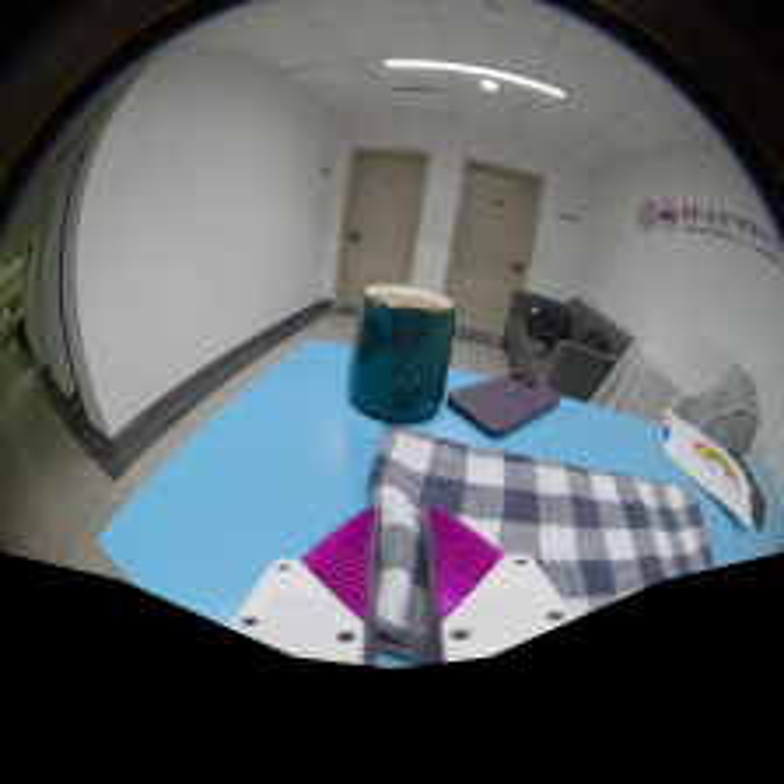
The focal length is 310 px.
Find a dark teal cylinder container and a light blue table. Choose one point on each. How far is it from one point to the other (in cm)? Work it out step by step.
Dark teal cylinder container: pixel (404, 351), depth ≈ 26.6 cm
Light blue table: pixel (246, 474), depth ≈ 21.5 cm
Offset in the image plane ≈ 15.9 cm
Depth offset = 26.6 - 21.5 = 5.1 cm
Straight-line distance = sqrt(offset in the image plane^2 + depth offset^2) = sqrt(15.9^2 + 5.1^2) = 16.7 cm
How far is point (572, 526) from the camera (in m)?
0.188
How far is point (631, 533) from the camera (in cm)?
17.4
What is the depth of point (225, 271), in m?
1.914
